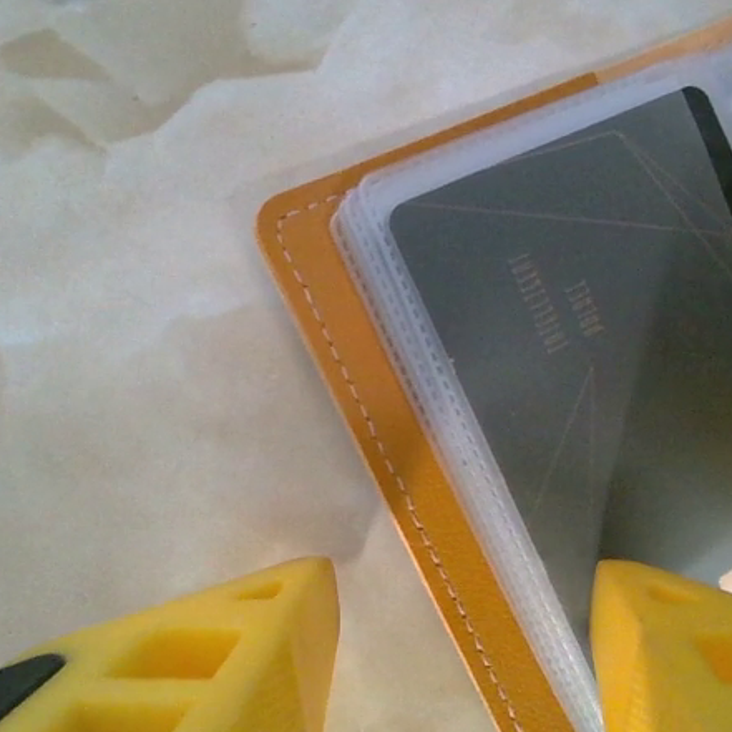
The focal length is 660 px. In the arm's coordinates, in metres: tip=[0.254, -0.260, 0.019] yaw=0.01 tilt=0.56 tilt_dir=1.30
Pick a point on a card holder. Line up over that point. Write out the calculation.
Card holder: at (329, 382)
Where the gripper would land: (462, 588)
Gap right in the image: about -0.020 m
Gap up in the image: about 0.029 m
Image right, in the arm's axes = (cos(yaw), sin(yaw)) = (cos(0.01), sin(0.01)) = (1.000, 0.010)
Image up, in the arm's axes = (-sin(yaw), cos(yaw)) = (-0.010, 1.000)
Move = gap right * image right + gap up * image up = -0.020 * (1.000, 0.010) + 0.029 * (-0.010, 1.000) = (-0.020, 0.029) m
Target = tip + move = (0.254, -0.260) + (-0.020, 0.029) = (0.234, -0.231) m
Distance to move = sqrt((-0.020)^2 + 0.029^2) = 0.035 m
Lined up already (within 0.02 m)? 0.035 >= 0.02, so no
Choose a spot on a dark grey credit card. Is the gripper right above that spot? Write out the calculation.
Dark grey credit card: at (603, 332)
Where the gripper would land: (462, 588)
Gap right in the image: about 0.019 m
Gap up in the image: about 0.037 m
Image right, in the arm's axes = (cos(yaw), sin(yaw)) = (cos(0.01), sin(0.01)) = (1.000, 0.010)
Image up, in the arm's axes = (-sin(yaw), cos(yaw)) = (-0.010, 1.000)
Move = gap right * image right + gap up * image up = 0.019 * (1.000, 0.010) + 0.037 * (-0.010, 1.000) = (0.019, 0.037) m
Target = tip + move = (0.254, -0.260) + (0.019, 0.037) = (0.273, -0.223) m
Distance to move = sqrt(0.019^2 + 0.037^2) = 0.042 m
Lined up (within 0.02 m)? 0.042 >= 0.02, so no
